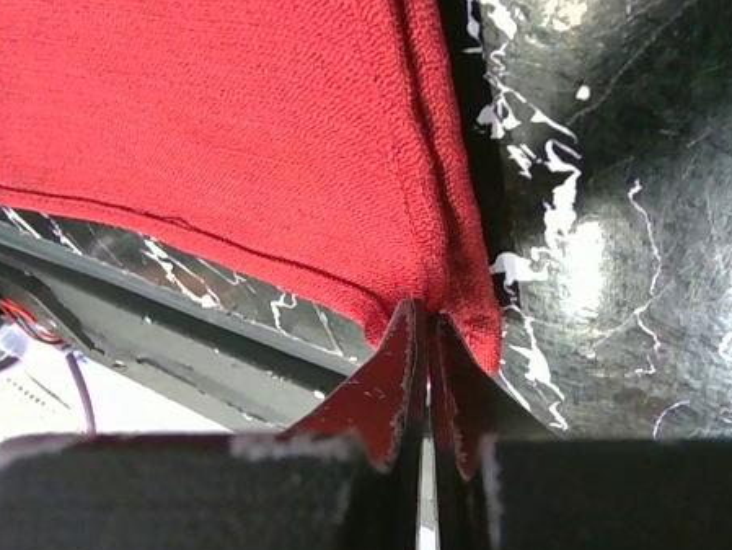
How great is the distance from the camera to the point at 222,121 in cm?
15.1

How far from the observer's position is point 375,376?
0.101 m

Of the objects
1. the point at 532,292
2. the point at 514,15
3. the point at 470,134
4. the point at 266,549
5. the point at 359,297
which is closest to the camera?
the point at 266,549

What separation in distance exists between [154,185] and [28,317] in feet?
1.014

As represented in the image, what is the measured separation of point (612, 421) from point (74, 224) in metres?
0.235

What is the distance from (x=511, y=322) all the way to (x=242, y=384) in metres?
0.207

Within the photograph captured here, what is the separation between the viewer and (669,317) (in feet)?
0.409

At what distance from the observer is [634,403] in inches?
6.12

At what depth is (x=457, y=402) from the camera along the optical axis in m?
0.090

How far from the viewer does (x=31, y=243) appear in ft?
1.179

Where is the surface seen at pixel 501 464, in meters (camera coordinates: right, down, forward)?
(0.007, 0.010, 0.033)

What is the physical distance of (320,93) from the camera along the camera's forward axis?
12.4 centimetres

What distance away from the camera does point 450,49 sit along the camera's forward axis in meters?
0.104

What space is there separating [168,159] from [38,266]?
0.240 metres

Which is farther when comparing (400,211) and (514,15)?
(400,211)

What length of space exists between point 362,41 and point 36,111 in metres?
0.142

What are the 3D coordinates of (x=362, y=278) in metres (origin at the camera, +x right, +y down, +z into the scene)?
(0.000, 0.001, 0.168)

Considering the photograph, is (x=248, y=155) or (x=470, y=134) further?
(x=248, y=155)

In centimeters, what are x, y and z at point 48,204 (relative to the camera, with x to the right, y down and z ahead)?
(-12.1, -2.7, 25.6)

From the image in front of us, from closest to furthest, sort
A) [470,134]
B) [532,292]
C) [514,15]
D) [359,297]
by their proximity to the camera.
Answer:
[514,15] < [470,134] < [532,292] < [359,297]

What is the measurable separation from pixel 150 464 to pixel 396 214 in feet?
0.351

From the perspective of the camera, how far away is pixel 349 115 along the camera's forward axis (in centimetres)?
12.3

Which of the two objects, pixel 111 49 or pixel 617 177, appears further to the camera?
pixel 111 49
